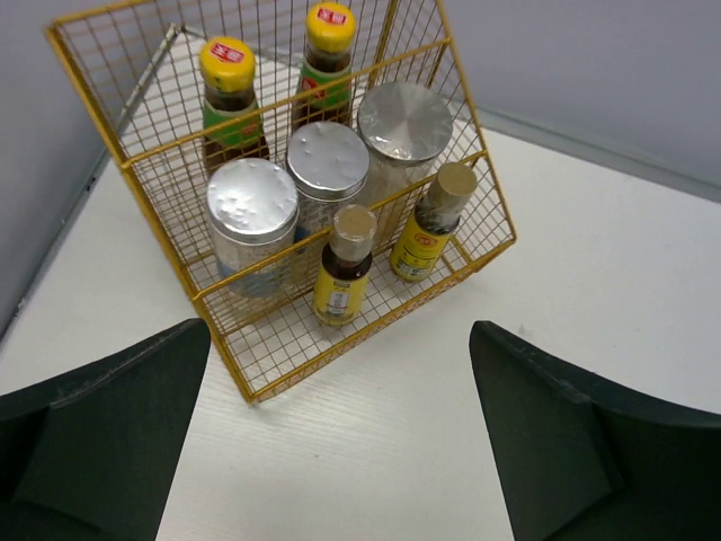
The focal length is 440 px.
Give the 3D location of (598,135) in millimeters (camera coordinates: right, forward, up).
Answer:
(333, 596, 194)

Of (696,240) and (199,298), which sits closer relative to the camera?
(199,298)

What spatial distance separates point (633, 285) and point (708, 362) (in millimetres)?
115

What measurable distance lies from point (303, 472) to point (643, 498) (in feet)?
1.22

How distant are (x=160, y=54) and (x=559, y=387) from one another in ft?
2.00

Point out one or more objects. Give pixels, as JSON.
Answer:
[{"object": "wire basket", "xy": [169, 242]}]

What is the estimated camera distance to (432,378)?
441 millimetres

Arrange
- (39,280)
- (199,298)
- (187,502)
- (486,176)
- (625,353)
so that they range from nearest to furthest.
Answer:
(199,298)
(187,502)
(39,280)
(625,353)
(486,176)

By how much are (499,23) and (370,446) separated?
468 millimetres

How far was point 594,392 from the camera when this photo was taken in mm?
83

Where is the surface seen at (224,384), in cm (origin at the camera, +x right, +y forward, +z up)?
(-12.2, 40.9, -10.0)

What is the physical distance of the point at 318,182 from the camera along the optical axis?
0.29 m

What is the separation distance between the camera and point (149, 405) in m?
0.11

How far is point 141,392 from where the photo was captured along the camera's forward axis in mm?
104

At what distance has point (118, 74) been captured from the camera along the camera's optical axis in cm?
51.0

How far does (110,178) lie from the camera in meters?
0.47

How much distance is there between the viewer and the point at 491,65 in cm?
53.6

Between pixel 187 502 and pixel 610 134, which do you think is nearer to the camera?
pixel 187 502
